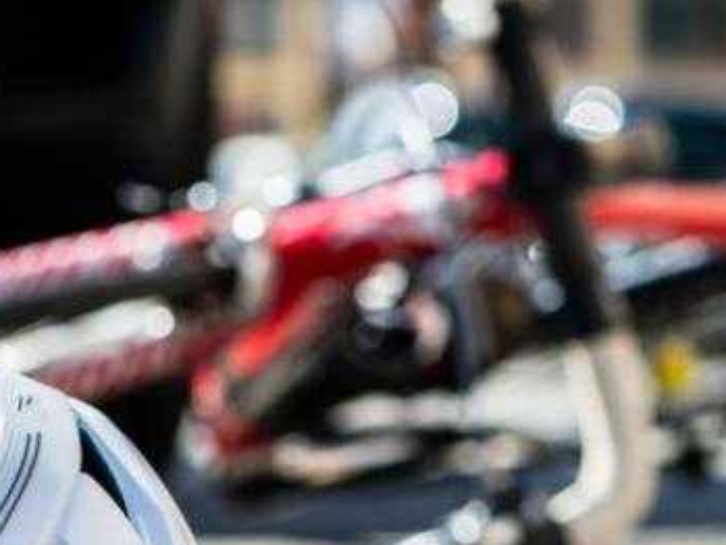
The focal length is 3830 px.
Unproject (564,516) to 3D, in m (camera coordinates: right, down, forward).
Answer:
(0.31, 0.37, 5.81)

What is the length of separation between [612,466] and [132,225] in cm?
86

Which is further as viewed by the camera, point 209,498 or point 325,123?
point 209,498

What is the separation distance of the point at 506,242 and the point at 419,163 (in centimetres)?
18

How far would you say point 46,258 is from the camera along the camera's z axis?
589cm

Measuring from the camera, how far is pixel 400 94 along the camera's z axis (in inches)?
243

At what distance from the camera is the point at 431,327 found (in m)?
5.97

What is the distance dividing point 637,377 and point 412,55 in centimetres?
85

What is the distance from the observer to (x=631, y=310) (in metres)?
6.44

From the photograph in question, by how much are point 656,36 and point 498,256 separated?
52.7m

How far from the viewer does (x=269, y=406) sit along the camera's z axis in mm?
6000

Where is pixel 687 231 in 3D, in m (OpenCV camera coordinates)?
(0.55, -0.07, 6.45)

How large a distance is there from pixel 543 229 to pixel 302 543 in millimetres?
1498

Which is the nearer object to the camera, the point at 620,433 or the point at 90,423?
the point at 90,423

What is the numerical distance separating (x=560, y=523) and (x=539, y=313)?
13.6 inches

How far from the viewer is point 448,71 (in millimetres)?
6766

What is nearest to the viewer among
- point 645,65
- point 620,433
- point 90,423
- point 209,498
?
point 90,423

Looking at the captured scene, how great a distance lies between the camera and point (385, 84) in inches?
243

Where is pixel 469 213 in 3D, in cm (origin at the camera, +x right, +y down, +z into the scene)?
(16, -9, 587)

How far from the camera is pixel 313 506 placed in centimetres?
802

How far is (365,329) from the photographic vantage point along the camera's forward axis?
5953mm

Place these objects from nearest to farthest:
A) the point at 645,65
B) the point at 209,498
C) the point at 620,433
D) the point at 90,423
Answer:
the point at 90,423 → the point at 620,433 → the point at 209,498 → the point at 645,65

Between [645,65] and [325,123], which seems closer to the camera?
[325,123]
